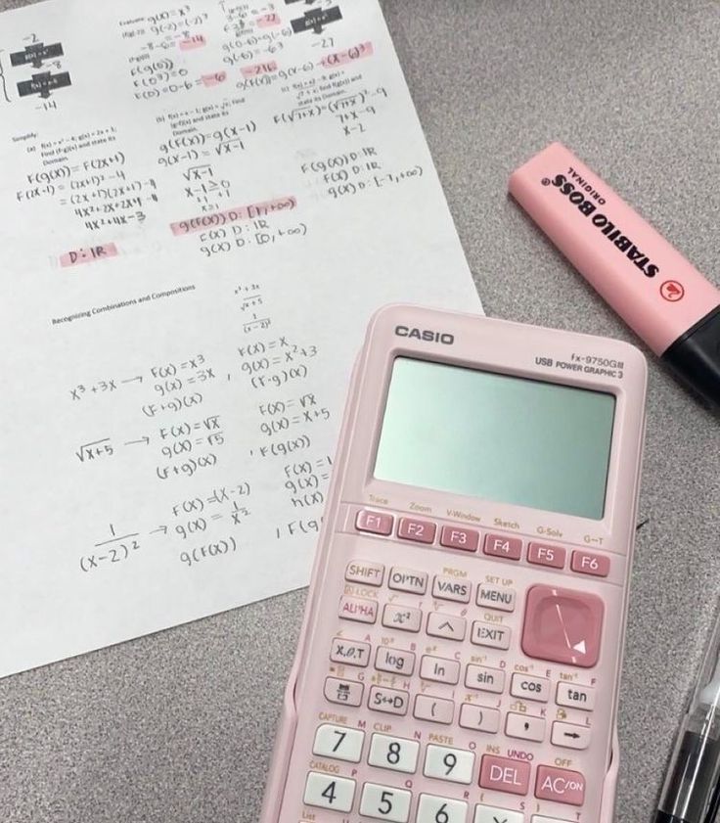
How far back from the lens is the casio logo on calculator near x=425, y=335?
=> 374 mm.
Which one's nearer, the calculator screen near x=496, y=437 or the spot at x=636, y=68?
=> The calculator screen near x=496, y=437.
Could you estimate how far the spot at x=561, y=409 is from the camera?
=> 371 mm.
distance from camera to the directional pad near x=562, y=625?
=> 349 mm.
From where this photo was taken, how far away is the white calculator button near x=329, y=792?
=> 336 mm.
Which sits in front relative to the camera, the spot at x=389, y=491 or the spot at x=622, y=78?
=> The spot at x=389, y=491.
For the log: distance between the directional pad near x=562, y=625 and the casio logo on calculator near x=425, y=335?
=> 91 mm.
